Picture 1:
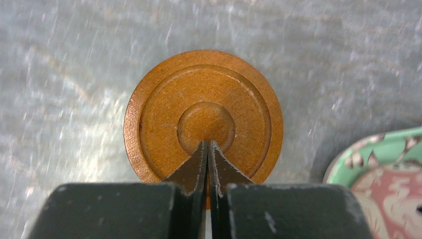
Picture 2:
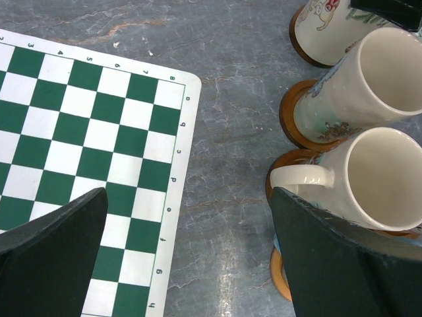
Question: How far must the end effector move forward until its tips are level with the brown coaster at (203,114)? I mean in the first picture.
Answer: 15 millimetres.

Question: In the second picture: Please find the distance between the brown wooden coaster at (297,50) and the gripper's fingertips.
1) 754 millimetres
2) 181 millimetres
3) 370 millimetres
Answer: 3

